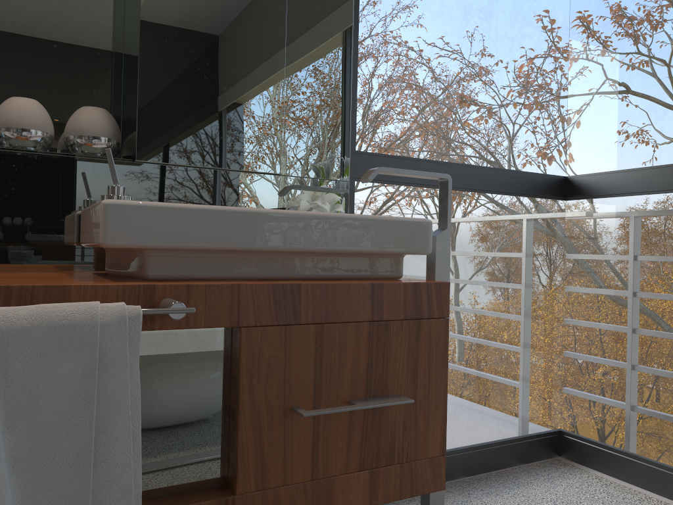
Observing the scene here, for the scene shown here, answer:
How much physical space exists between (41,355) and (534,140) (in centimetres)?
444

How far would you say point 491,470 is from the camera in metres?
2.07

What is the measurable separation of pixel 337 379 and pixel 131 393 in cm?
43

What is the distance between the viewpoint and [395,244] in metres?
1.35

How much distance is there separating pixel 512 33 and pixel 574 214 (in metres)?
2.98

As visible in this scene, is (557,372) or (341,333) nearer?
(341,333)

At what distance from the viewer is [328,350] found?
1194mm

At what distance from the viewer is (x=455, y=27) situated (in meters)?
4.46

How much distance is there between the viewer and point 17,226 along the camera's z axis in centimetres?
133

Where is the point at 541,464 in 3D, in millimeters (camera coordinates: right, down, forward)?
(758, 807, 2159)

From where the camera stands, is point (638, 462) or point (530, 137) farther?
point (530, 137)

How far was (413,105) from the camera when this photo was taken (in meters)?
14.9

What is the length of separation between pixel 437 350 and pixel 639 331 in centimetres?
567

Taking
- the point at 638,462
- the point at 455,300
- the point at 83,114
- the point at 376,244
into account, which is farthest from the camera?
the point at 455,300

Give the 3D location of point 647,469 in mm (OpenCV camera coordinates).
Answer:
(1034, 743, 1941)

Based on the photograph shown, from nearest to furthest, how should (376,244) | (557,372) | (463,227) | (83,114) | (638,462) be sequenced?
(376,244), (83,114), (638,462), (463,227), (557,372)

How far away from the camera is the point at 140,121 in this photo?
1441 millimetres

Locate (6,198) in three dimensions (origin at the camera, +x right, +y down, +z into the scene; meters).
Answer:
(-0.75, -0.11, 1.32)

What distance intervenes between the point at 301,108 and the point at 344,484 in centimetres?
101

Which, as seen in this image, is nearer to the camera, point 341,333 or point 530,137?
point 341,333

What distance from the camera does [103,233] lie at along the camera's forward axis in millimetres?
1040

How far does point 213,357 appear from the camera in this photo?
1.13 metres

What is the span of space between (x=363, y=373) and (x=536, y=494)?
1.02 m
